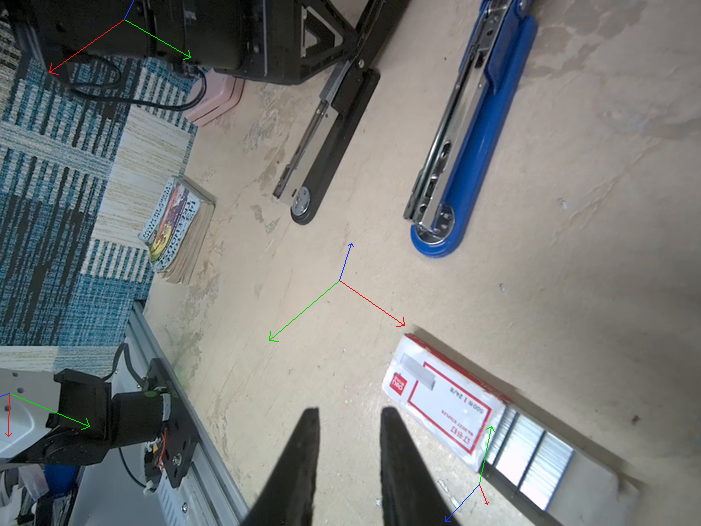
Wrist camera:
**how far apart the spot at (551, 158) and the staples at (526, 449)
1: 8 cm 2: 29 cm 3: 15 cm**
3

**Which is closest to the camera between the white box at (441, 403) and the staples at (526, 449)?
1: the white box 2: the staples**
2

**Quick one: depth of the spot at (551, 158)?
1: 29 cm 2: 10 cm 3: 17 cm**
3

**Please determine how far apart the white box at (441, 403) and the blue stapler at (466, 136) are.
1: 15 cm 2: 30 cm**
1

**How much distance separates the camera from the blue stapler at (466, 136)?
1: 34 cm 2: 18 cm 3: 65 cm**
2

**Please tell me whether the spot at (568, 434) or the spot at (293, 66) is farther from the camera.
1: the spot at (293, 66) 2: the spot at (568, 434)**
1

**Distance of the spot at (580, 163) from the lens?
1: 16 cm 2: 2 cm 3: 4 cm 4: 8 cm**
1

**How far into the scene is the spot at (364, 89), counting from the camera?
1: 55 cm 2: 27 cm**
2

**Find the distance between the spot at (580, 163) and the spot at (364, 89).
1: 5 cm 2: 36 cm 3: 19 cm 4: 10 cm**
3

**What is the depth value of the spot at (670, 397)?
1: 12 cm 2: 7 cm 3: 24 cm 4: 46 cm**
1

